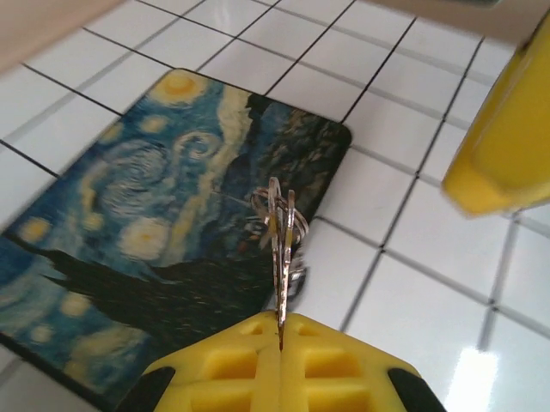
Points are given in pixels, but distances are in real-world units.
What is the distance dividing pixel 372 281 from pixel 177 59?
1.222 ft

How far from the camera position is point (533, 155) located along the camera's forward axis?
0.077 meters

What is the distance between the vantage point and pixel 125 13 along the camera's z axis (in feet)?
1.671

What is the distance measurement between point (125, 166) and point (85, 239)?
0.061 m

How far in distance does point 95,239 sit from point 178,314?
7.5cm

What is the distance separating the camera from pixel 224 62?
450 mm

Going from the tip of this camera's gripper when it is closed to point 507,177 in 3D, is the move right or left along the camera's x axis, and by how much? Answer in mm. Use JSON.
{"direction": "right", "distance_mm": 56}

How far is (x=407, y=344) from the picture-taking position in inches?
10.48

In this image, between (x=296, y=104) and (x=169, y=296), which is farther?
(x=296, y=104)

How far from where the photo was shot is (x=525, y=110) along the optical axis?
0.075 meters

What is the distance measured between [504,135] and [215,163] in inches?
7.74

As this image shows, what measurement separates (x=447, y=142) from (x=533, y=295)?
17.8 cm

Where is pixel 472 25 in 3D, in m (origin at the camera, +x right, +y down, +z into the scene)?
(0.304, -0.280, 0.515)

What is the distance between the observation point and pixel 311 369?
0.072 m

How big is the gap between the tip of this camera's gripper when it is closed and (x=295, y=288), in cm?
15.7

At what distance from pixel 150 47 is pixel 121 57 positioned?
0.136ft

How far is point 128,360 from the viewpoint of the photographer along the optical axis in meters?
0.179

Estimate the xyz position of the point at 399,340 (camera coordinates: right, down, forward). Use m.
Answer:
(0.100, 0.105, 0.268)

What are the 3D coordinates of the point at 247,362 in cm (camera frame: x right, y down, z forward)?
(-0.5, 3.3, 7.1)

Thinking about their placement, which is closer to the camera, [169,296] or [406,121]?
[169,296]

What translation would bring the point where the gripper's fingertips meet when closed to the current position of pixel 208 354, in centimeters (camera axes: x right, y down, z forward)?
(-1.5, -0.4, -2.4)

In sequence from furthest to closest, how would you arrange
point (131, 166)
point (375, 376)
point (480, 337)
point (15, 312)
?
point (480, 337)
point (131, 166)
point (15, 312)
point (375, 376)

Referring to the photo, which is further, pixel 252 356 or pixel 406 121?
pixel 406 121

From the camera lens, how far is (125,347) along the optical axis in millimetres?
182

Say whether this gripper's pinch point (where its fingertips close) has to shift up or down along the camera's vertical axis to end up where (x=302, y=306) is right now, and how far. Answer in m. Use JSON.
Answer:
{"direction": "down", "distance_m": 0.047}

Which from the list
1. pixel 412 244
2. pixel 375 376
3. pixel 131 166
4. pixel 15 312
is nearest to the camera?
pixel 375 376

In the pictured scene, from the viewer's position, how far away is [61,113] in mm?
394
